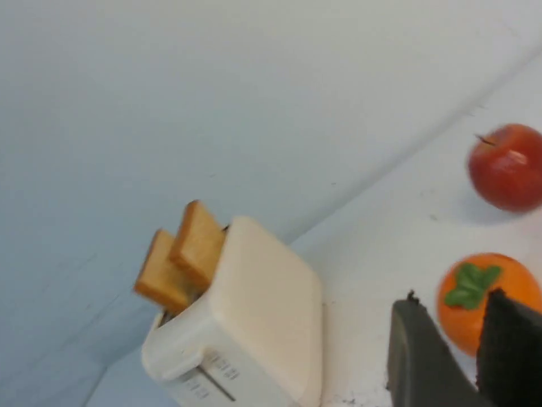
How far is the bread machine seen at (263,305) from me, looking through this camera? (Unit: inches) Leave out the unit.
22.0
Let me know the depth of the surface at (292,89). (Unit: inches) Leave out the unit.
31.6
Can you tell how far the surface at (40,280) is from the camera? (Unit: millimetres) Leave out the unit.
1074
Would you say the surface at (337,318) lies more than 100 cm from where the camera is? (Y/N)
N.
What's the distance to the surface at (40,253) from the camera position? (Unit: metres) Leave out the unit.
1.032
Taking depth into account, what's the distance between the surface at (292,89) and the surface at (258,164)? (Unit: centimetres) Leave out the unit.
14.3
